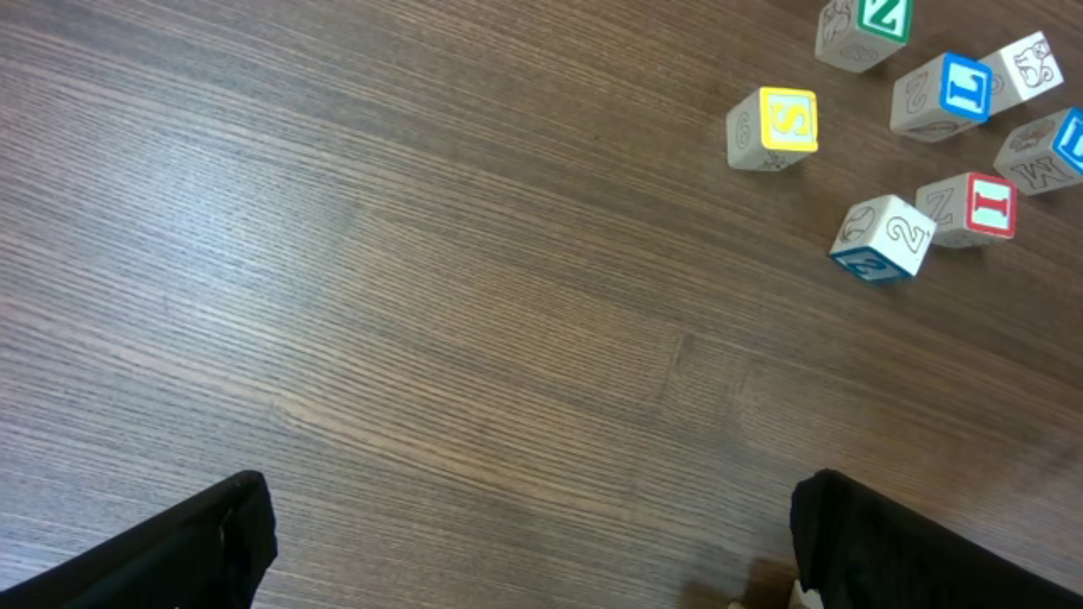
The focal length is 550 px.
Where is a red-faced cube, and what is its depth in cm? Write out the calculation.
Position in the image: (972, 202)
Endpoints: (966, 173), (966, 246)
Size in pixels = 246 - 173 = 73 px
True size ≈ 3.7 cm
Depth = focal length * true size / size in pixels = 550 * 3.7 / 73 = 27.9 cm
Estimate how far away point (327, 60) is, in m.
0.247
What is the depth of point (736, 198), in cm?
28.0
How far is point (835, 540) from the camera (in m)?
0.088
